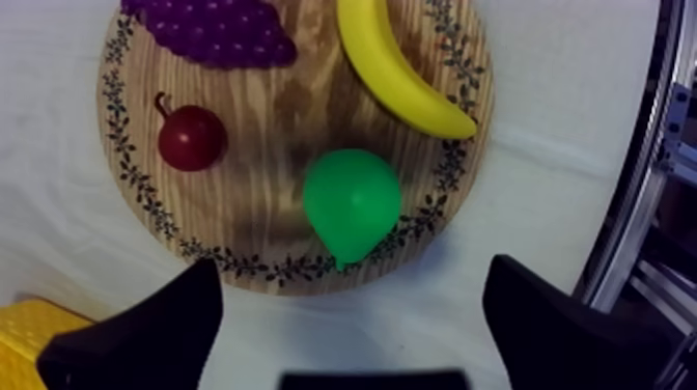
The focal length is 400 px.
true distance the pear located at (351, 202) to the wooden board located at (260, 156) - 10 cm
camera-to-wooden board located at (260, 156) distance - 32 cm
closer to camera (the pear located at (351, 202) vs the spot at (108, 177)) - The pear located at (351, 202)
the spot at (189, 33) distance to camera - 25 cm
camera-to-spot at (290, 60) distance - 28 cm
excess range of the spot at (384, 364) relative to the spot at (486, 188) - 6 cm
